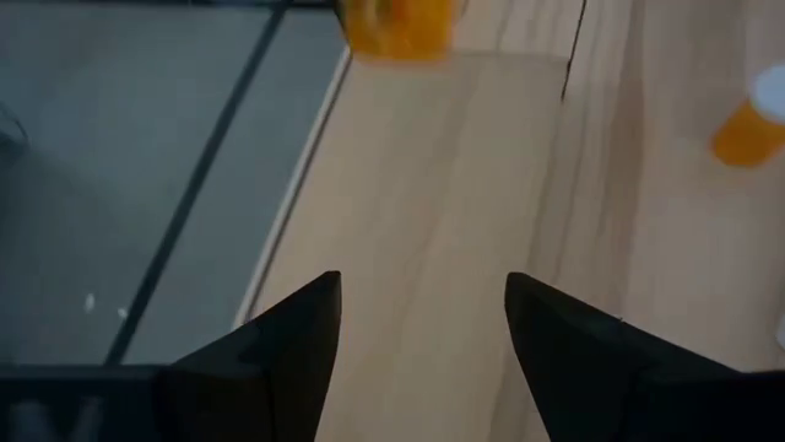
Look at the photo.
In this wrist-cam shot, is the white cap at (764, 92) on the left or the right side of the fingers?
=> right
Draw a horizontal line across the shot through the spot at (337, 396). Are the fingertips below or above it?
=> above
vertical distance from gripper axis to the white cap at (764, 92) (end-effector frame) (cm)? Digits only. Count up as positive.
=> 4.9
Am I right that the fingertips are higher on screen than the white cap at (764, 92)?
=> no
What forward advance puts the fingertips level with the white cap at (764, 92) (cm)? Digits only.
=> 17.7
